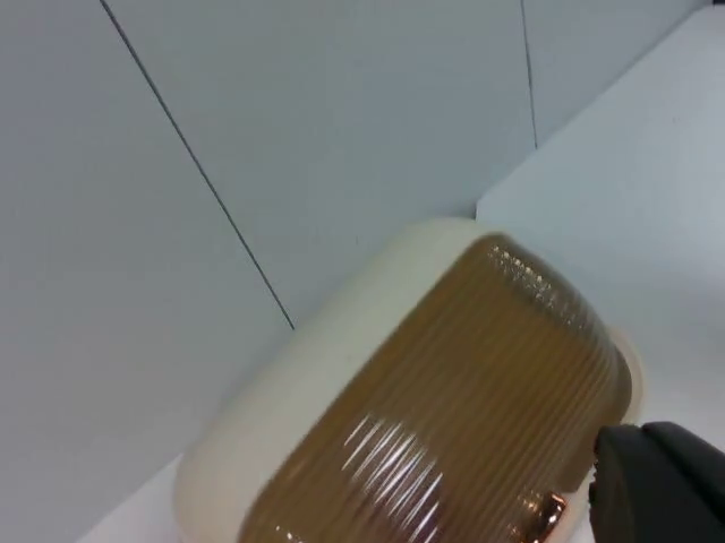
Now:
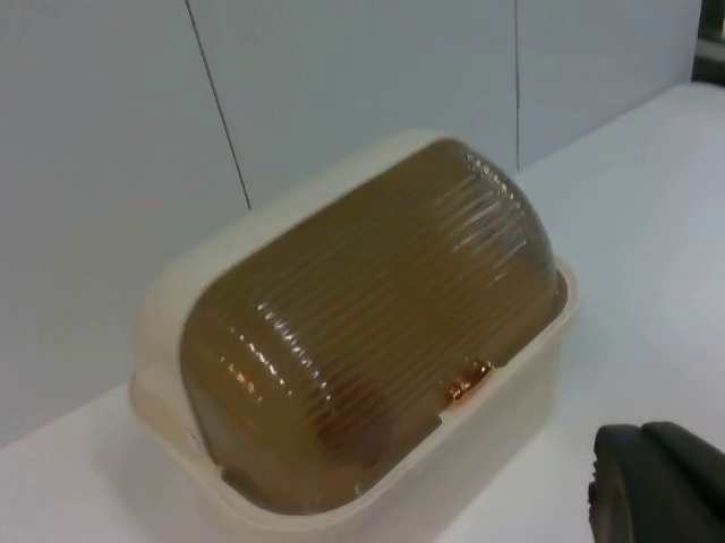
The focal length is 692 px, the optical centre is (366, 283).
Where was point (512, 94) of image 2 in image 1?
[528, 79]
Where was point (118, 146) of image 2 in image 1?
[117, 270]
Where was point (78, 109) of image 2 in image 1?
[66, 250]
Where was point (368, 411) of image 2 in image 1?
out of view
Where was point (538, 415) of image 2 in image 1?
hidden
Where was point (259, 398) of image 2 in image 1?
out of view
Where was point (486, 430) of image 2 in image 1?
out of view
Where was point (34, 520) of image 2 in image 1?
out of view
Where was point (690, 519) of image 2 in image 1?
on the gripper
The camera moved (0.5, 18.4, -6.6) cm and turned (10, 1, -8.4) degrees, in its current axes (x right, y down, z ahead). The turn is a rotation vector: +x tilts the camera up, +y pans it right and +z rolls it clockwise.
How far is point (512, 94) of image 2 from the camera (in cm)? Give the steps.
Same point in image 1: (528, 79)
Lens distortion: small
With the camera's turn undone = (528, 79) rotated by (-10, -1, 8.4) degrees = (529, 229)
Parallax in y = 229 − 94 = 135 px
Pixels from centre = 229 − 283 = -54 px
Depth = (focal length × move down − pixels from centre × move ahead) / parallax = (692 × 18.4 − (-54) × (-6.6)) / 135 = (12732.8 − 356.4) / 135 = 12376.4 / 135 = 91.7 cm
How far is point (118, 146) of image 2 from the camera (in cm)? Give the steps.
Same point in image 1: (117, 270)
Lens distortion: small
With the camera's turn undone = (117, 270) rotated by (-10, -1, 8.4) degrees = (97, 354)
Parallax in y = 354 − 146 = 208 px
Pixels from centre = 354 − 283 = 71 px
Depth = (focal length × move down − pixels from centre × move ahead) / parallax = (692 × 18.4 − 71 × (-6.6)) / 208 = (12732.8 − (-468.6)) / 208 = 13201.4 / 208 = 63.5 cm
